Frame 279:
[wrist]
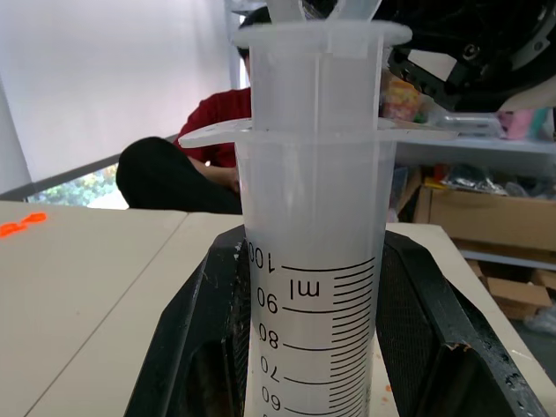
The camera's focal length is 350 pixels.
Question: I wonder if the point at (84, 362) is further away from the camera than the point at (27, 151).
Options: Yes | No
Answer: No

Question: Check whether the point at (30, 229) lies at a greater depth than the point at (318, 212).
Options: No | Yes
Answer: Yes

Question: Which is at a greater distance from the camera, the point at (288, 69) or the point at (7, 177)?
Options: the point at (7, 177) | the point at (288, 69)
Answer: the point at (7, 177)

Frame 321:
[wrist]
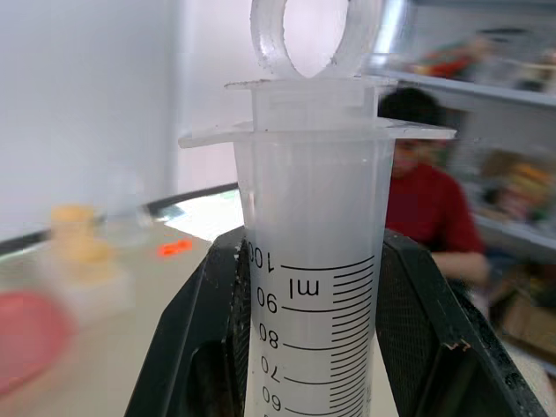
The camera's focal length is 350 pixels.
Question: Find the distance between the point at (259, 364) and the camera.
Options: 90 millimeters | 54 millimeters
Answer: 90 millimeters

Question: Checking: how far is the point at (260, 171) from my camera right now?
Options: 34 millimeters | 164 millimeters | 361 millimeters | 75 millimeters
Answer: 75 millimeters

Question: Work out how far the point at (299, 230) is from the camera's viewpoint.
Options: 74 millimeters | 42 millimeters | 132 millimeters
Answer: 74 millimeters

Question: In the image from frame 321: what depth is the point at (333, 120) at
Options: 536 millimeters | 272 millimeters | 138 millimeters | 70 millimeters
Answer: 70 millimeters

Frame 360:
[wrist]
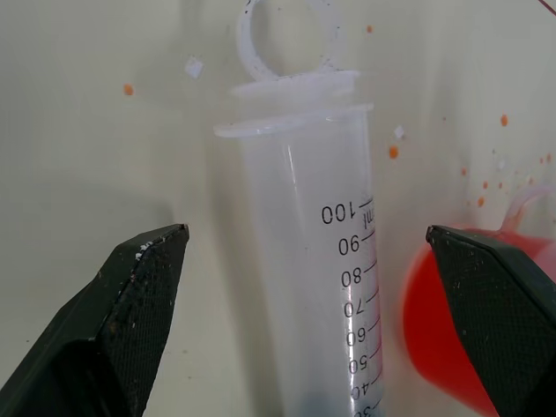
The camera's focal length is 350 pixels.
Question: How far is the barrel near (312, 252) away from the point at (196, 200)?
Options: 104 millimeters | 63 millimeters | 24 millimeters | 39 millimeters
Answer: 39 millimeters

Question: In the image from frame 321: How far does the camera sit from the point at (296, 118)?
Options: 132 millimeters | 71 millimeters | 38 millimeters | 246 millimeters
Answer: 71 millimeters

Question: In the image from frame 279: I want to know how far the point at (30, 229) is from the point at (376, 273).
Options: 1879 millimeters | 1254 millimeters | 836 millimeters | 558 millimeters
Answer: 558 millimeters

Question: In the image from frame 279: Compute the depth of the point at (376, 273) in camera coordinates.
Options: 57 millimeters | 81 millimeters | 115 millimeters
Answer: 81 millimeters

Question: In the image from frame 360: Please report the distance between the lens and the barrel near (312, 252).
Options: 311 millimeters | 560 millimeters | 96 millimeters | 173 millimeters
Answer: 96 millimeters

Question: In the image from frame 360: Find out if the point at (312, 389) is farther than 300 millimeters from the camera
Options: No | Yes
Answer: No

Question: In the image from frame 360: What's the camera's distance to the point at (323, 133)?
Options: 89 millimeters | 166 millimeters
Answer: 89 millimeters

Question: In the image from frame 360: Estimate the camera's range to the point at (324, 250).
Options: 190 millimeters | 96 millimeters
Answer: 96 millimeters

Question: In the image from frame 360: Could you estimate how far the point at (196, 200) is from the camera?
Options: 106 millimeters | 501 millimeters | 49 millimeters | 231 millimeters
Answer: 106 millimeters

